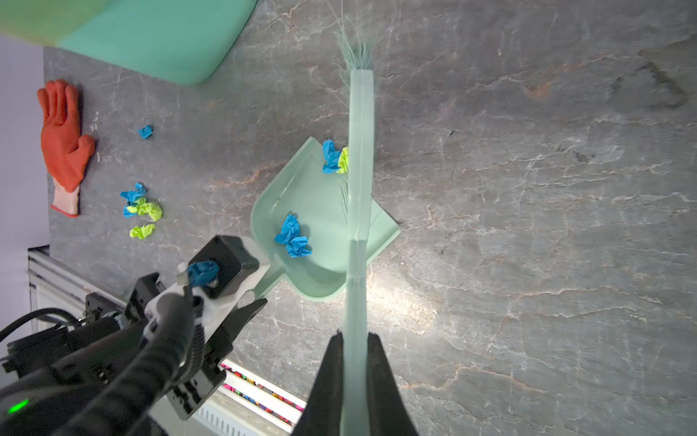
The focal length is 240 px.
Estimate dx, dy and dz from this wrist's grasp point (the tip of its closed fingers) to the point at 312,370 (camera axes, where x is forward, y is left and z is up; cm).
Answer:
(23.4, 5.4, -15.1)

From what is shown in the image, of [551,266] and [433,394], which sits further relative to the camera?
[433,394]

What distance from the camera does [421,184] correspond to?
258 millimetres

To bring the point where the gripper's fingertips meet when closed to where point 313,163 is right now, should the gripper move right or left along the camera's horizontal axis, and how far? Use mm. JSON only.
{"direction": "left", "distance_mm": 46}

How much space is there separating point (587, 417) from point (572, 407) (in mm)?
14

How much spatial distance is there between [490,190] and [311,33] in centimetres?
25.3

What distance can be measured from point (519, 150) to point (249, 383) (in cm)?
45.7

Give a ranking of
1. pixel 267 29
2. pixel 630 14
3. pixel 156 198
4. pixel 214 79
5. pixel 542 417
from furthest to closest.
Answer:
pixel 156 198 → pixel 214 79 → pixel 267 29 → pixel 542 417 → pixel 630 14

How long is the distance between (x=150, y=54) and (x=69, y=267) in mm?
510

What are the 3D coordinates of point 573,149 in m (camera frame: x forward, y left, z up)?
(0.215, -0.194, 0.050)

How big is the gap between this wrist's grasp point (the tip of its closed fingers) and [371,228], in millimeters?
190

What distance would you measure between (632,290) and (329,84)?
1.122ft

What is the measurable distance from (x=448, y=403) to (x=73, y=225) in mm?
709

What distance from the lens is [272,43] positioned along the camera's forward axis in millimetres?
297

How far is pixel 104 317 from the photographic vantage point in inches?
17.15

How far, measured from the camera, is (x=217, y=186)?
348mm

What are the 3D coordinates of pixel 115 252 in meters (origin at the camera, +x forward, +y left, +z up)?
(0.443, 0.430, -0.072)

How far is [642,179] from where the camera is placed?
0.202m

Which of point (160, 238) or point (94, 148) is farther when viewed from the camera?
point (94, 148)

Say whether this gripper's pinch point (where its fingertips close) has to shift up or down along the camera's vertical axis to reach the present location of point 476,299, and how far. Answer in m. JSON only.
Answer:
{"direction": "down", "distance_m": 0.036}

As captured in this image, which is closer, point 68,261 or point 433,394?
point 433,394

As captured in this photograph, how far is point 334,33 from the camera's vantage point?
27.2 cm

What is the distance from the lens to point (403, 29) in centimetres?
24.9

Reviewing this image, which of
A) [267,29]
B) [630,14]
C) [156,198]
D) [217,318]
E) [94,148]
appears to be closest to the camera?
[217,318]

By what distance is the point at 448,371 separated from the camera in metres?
0.270

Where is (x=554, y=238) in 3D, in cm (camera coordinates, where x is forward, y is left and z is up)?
(22.6, -18.6, -2.4)

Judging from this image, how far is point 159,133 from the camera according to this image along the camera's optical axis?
37.5 centimetres
